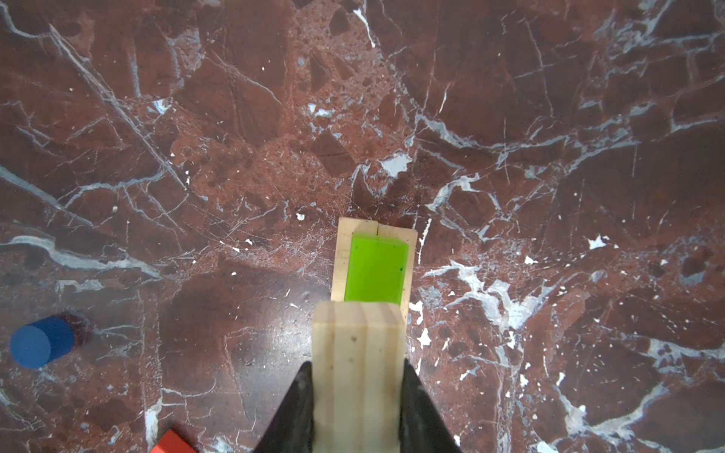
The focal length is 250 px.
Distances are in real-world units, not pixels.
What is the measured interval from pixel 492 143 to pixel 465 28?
0.253ft

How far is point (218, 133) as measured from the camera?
18.5 centimetres

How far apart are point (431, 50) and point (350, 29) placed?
58 mm

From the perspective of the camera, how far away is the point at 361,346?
79mm

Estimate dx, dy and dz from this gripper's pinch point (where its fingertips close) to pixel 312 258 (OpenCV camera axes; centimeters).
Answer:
(-2.9, -3.0, 9.7)

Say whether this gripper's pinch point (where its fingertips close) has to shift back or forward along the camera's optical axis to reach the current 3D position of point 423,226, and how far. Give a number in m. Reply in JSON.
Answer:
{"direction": "forward", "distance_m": 0.094}

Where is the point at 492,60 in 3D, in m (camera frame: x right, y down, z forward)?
(0.098, -0.110, 0.179)

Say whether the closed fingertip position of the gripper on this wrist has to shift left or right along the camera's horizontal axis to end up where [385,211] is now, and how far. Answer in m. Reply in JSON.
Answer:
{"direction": "right", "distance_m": 0.025}

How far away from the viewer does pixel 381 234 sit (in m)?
0.160

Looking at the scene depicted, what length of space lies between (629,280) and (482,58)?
0.188 meters

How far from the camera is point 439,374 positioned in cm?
19.6

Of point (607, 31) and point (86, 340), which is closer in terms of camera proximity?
point (607, 31)

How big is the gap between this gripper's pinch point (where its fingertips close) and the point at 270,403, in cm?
14.6

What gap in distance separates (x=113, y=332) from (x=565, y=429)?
0.359 m

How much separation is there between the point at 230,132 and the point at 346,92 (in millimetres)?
87

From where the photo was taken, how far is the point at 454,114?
0.597 ft

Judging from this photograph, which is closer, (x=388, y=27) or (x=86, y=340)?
(x=388, y=27)

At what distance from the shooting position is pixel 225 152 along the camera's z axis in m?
0.186

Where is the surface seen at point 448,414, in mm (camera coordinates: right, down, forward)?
(75, 136, 199)

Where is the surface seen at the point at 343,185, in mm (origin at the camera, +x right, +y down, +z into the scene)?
(-7, -29, 187)

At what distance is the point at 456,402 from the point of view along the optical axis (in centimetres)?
19.8

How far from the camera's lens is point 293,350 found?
7.73 inches

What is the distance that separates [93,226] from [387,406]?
239 millimetres

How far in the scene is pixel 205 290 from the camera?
7.63 inches
